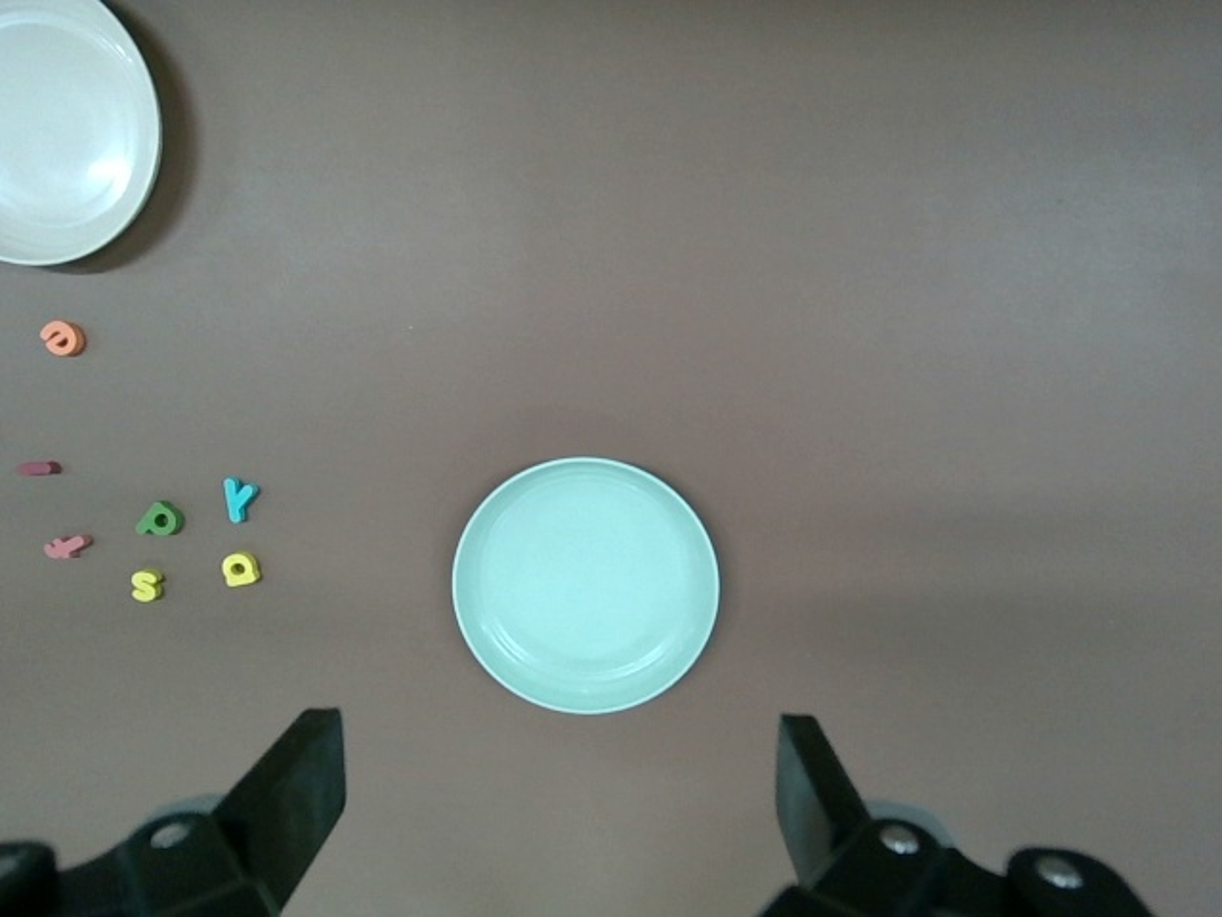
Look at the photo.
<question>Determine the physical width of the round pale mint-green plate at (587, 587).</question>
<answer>About 0.197 m</answer>
